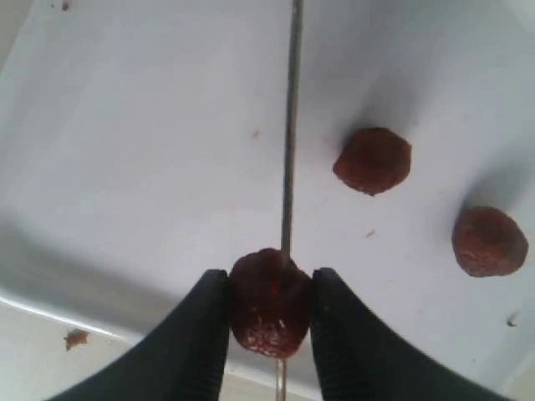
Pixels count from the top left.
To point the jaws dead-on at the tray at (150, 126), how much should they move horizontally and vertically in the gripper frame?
left 4.0 cm / up 4.3 cm

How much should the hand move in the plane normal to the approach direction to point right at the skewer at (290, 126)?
right 0.8 cm / up 4.1 cm

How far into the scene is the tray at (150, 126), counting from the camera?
around 13.9 cm

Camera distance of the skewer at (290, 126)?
around 14.9 cm

